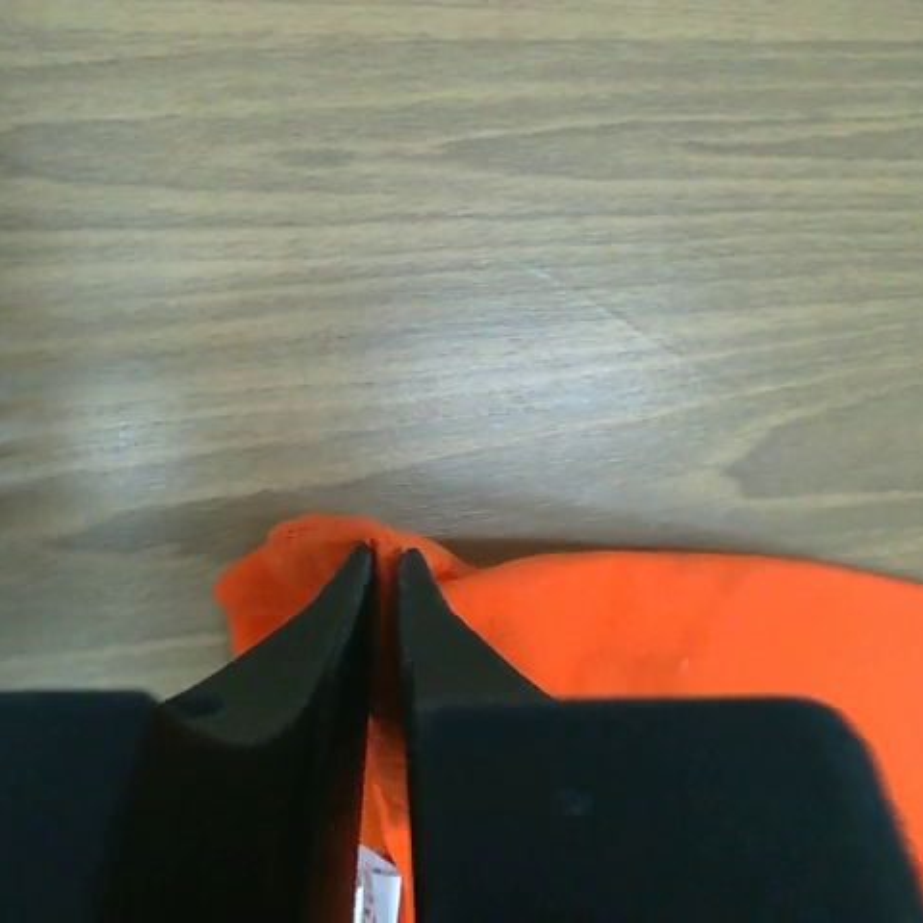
- the cloth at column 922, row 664 left-right offset from the jaws (cm; count left as positive): -17.4
